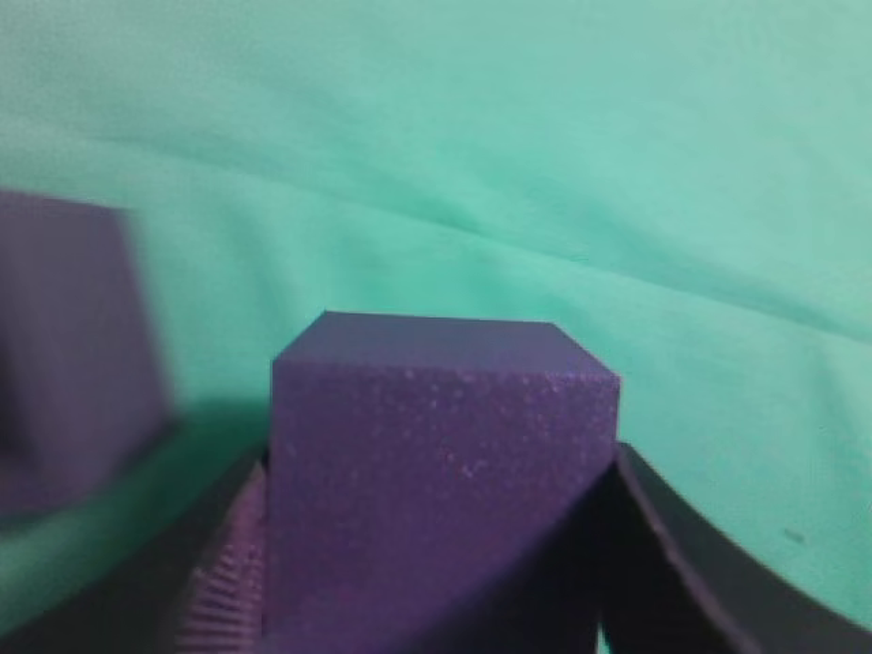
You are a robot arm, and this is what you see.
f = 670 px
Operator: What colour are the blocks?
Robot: The blocks are dark purple.
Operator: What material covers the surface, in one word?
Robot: Cloth
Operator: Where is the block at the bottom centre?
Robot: Between the gripper's fingers
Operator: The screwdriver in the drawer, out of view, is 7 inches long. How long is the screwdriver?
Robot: 7 inches
